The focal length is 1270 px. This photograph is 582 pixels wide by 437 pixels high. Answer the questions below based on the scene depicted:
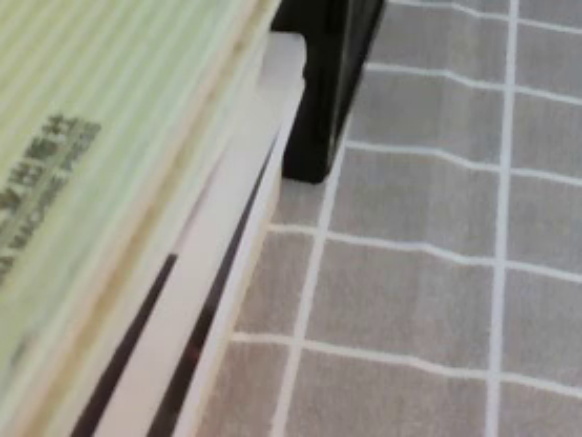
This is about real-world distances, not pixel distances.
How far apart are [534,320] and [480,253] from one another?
25mm

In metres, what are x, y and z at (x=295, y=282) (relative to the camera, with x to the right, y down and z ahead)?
(0.001, 0.016, 0.320)

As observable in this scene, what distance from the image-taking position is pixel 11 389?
15.3cm

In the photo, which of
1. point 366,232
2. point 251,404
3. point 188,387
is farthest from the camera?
point 366,232

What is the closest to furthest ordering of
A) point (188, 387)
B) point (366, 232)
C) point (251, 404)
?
point (188, 387)
point (251, 404)
point (366, 232)

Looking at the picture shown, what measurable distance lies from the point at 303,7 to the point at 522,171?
0.293 ft

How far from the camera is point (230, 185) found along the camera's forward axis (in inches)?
11.02

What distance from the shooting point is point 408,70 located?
38.9cm

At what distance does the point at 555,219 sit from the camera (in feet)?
1.134

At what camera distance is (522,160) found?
363 millimetres

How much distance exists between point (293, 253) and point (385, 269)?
0.079 feet

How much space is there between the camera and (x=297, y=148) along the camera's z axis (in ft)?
1.115

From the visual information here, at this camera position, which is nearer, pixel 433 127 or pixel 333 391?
pixel 333 391

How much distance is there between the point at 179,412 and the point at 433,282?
102mm

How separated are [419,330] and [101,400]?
0.330 feet

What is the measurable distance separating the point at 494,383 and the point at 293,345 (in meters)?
0.049

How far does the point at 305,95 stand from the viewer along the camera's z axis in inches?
12.90

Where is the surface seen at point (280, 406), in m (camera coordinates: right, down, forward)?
(-0.002, 0.043, 0.292)

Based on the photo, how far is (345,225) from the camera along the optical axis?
1.105 feet

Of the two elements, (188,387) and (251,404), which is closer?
(188,387)

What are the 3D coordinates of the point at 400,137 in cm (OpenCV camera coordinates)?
(3.1, -2.3, 36.5)

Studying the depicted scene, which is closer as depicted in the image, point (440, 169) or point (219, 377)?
point (219, 377)

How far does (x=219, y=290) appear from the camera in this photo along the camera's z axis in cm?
26.4
